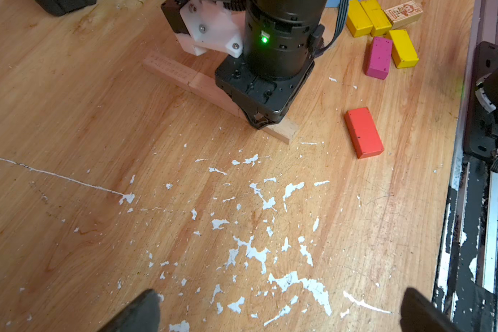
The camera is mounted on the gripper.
How long is the red block near x=363, y=133, as best you can tell (inches)?
=> 2.5
What is the depth value of the red block near x=363, y=133 (inches)?
=> 12.1
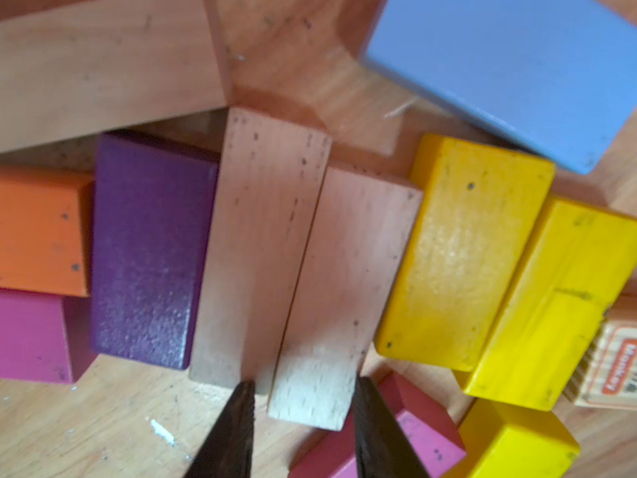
How long is the plain wood block near x=368, y=206, as best you can tell (inches)?
=> 2.9
What is the depth value of the plain wood block near x=368, y=206 (inches)?
=> 3.1
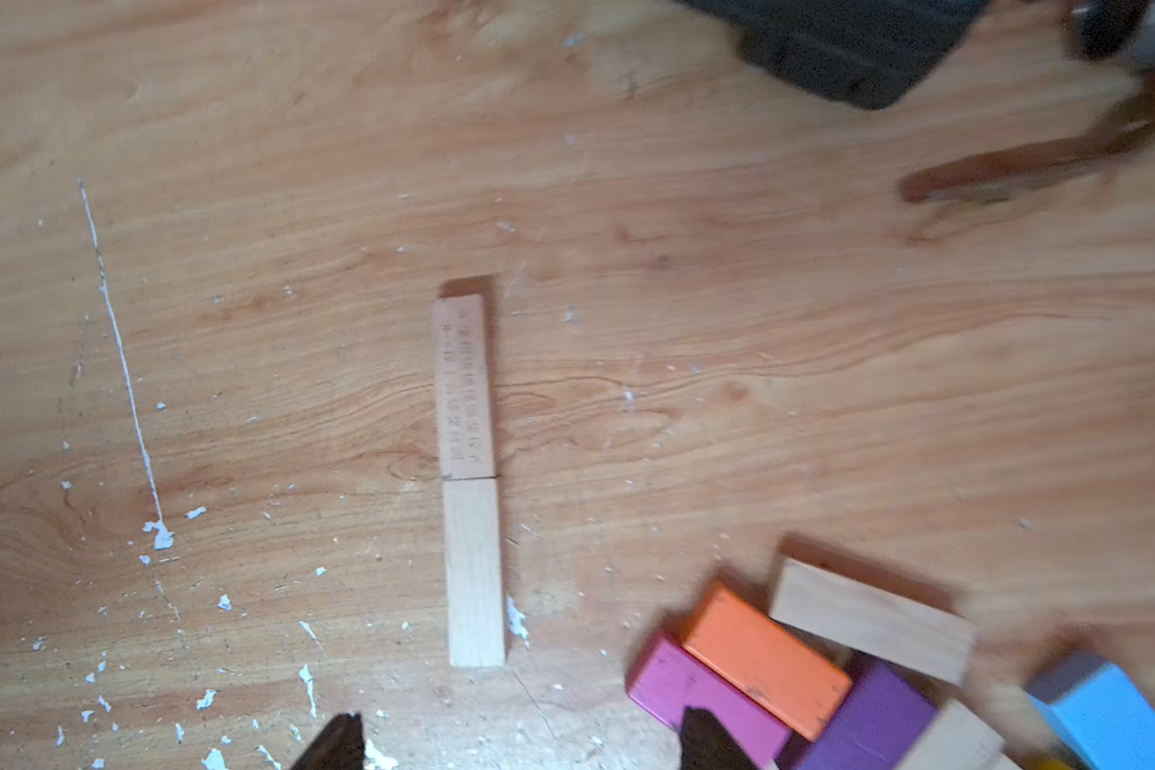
How long is the orange wooden block near x=733, y=636, as best you can tell (inches)?
=> 2.6
What is the depth value of the plain wood block near x=956, y=752 (inches)?
=> 8.4
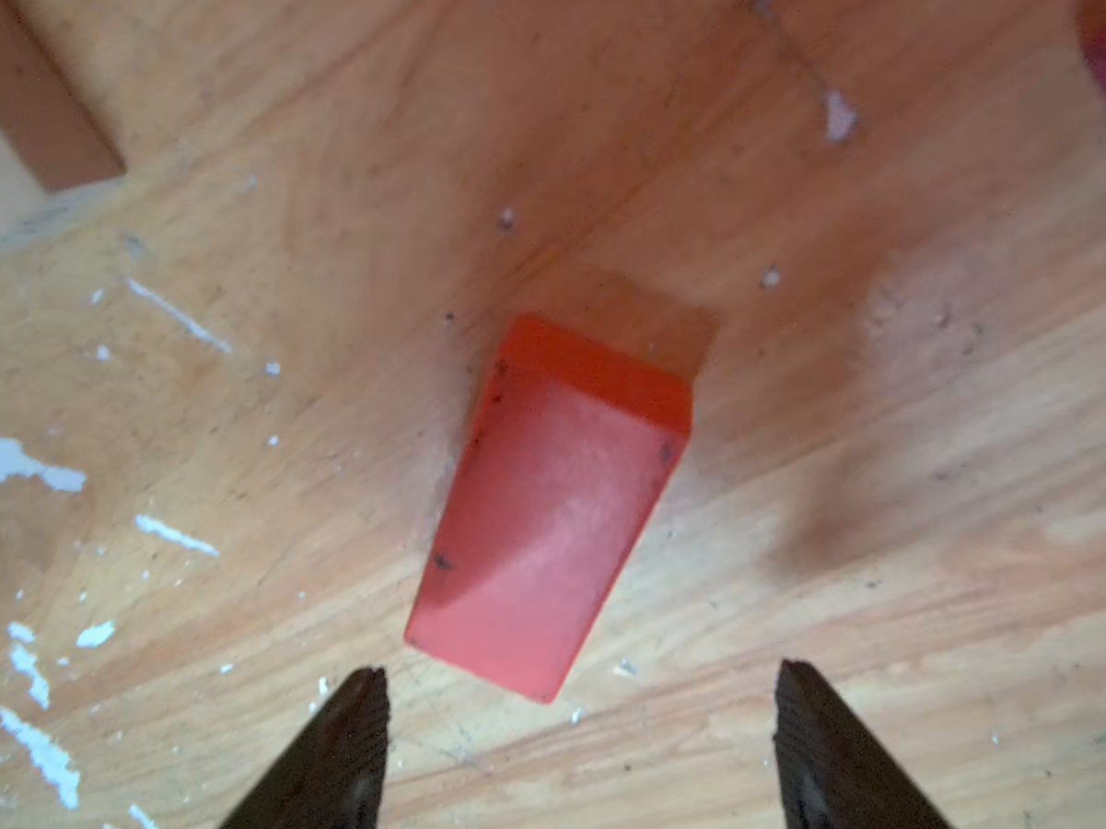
What is the depth value of the red block near x=582, y=419 (inches)?
=> 3.5
